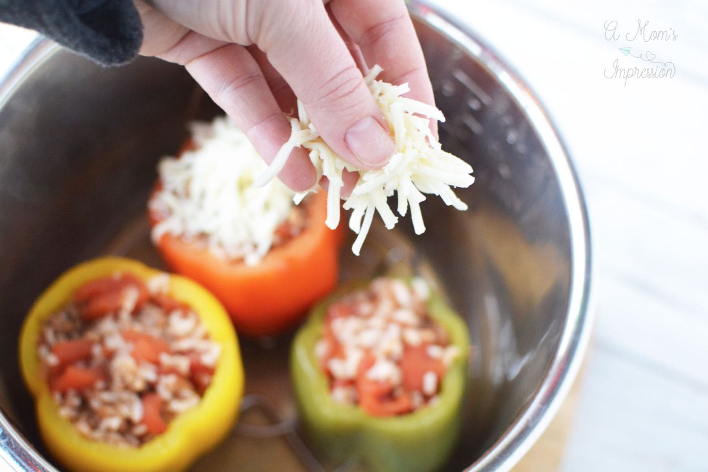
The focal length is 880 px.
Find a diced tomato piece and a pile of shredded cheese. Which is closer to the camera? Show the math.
Diced tomato piece: at (108, 295), depth ≈ 34.8 cm
Pile of shredded cheese: at (391, 178), depth ≈ 27.1 cm
Depths: 27.1 < 34.8
Closer to the camera: pile of shredded cheese
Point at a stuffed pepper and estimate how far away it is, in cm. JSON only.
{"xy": [241, 231], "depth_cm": 35.6}
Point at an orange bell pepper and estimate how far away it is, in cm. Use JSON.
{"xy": [267, 279], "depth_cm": 35.9}
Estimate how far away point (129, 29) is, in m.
0.251
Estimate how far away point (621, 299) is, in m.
0.379
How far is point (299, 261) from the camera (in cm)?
36.2
